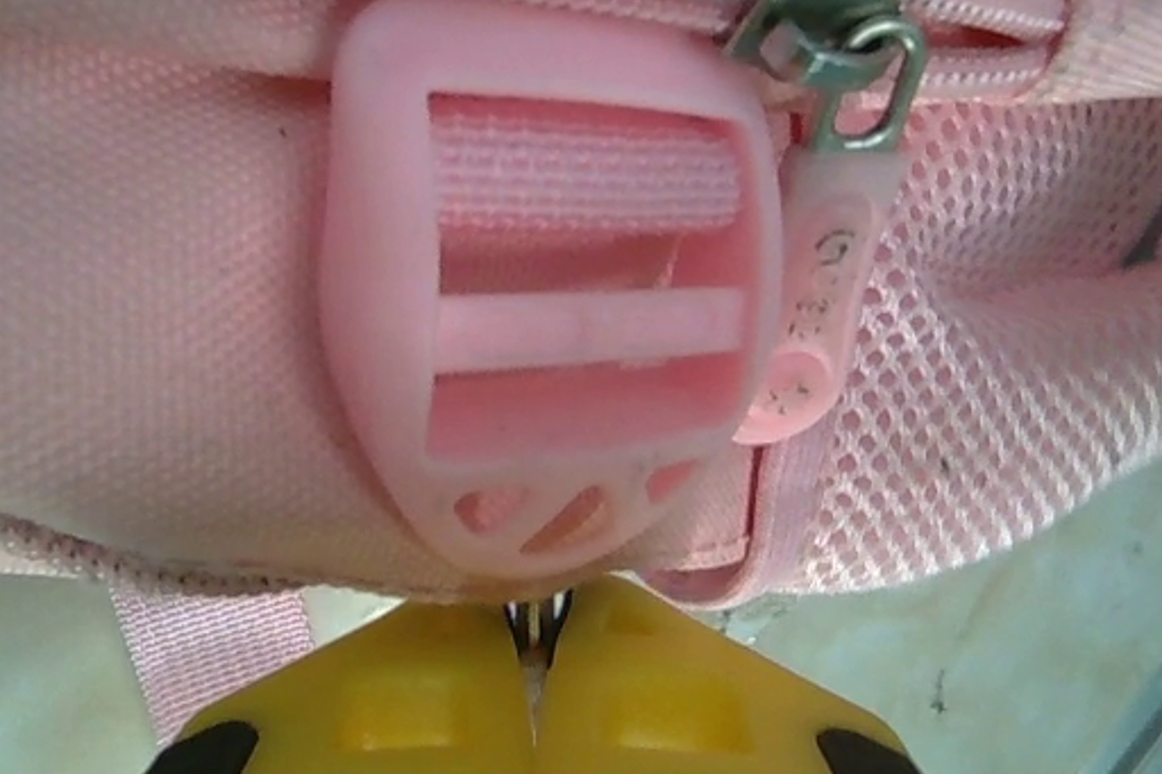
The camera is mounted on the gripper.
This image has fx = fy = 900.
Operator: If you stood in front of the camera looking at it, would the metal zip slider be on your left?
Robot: yes
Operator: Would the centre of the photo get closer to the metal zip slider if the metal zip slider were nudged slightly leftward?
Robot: yes
